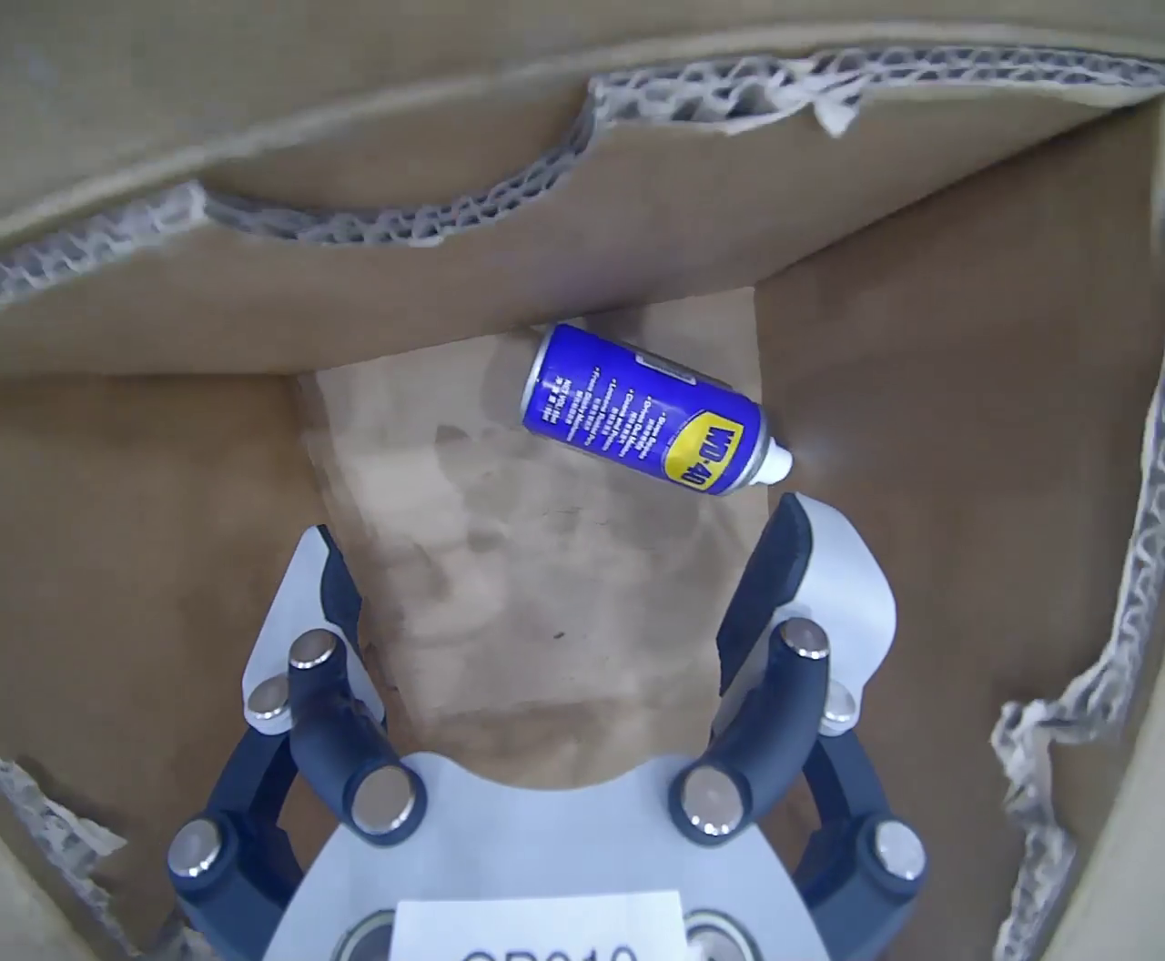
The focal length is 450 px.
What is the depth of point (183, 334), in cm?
10.8
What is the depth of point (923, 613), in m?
0.14
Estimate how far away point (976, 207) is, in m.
0.09
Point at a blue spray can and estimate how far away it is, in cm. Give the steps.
Pixel: (647, 410)
Edge pixels: (639, 471), (679, 365)
Apparent size = √((679 − 639)² + (471 − 365)²) = 113 px
Actual size ≈ 4.5 cm
Distance from the camera = focal length × actual size ÷ apparent size = 450 × 4.5 ÷ 113 = 17.9 cm
